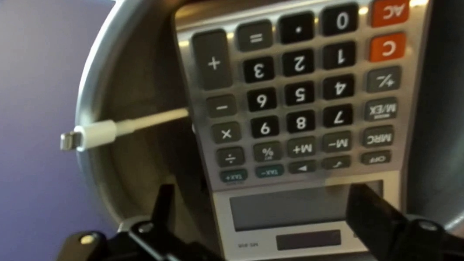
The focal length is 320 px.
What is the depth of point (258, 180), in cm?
17.2
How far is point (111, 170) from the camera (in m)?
0.165
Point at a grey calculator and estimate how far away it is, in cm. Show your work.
Location: (299, 101)
Edge pixels: (195, 130), (410, 130)
Span in pixels = 410 - 195 = 215 px
Physical span: about 10.3 cm
Distance = focal length * physical span / span in pixels = 320 * 10.3 / 215 = 15.3 cm
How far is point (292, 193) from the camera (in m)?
0.175
